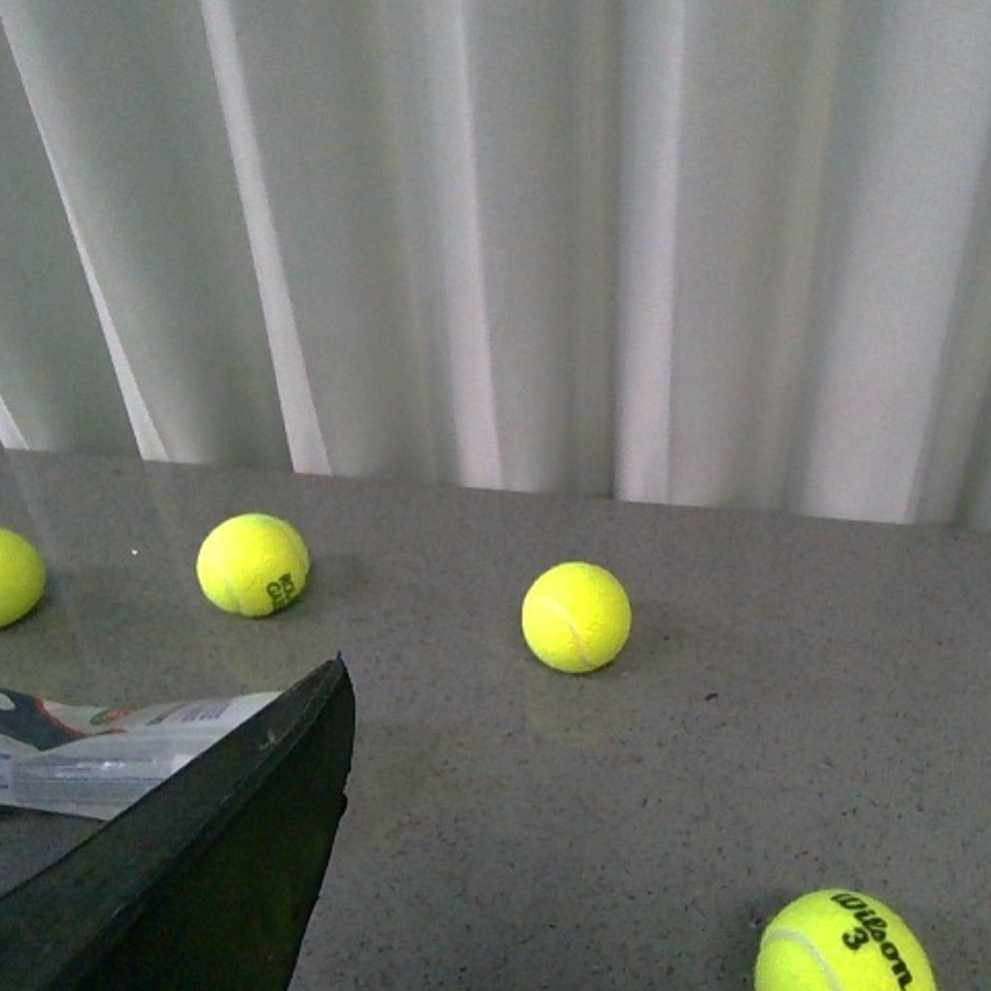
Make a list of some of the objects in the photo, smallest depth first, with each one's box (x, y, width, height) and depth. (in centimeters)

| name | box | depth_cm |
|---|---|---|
| yellow tennis ball | [756, 890, 179, 101] | 31.0 |
| yellow tennis ball | [522, 562, 110, 111] | 49.6 |
| yellow tennis ball | [196, 512, 114, 105] | 53.7 |

